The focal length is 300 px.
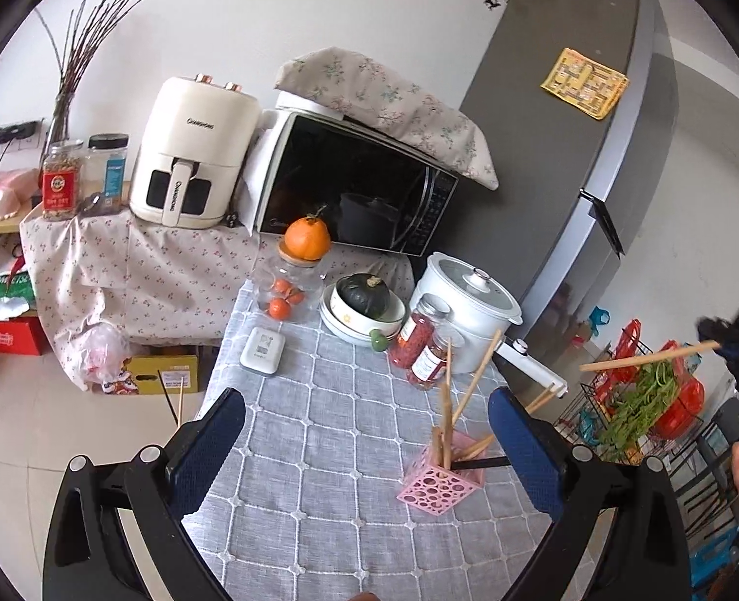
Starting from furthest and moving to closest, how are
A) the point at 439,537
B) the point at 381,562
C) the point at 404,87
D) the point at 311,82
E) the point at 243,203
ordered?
the point at 243,203 > the point at 404,87 > the point at 311,82 > the point at 439,537 > the point at 381,562

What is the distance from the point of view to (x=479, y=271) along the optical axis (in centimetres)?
60.8

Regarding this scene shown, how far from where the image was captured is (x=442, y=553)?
0.271 metres

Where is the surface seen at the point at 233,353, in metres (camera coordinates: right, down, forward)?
(-0.215, 0.083, 0.437)

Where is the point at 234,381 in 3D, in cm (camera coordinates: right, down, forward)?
(-19.5, 11.6, 39.1)

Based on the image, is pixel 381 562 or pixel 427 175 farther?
pixel 427 175

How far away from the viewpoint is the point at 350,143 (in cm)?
52.3

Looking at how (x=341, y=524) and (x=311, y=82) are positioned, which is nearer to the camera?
(x=341, y=524)

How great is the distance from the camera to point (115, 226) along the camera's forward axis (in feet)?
1.333

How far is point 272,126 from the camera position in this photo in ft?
1.660

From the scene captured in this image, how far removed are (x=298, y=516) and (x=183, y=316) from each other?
0.496 meters

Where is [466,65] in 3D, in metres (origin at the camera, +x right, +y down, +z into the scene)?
(0.347, -0.847, 0.793)

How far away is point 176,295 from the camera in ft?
1.809

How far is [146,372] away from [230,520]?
48.3cm

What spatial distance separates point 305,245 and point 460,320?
1.020ft

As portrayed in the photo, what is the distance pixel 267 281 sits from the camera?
0.609 metres

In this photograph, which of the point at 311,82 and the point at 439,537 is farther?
the point at 311,82

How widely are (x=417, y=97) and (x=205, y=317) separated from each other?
65.6 cm

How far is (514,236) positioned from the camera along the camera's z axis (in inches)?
29.88

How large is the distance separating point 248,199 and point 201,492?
599 mm

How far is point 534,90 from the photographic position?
0.645 m

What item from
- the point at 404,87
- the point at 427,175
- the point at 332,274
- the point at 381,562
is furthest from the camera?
the point at 332,274

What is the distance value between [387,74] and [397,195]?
280 mm
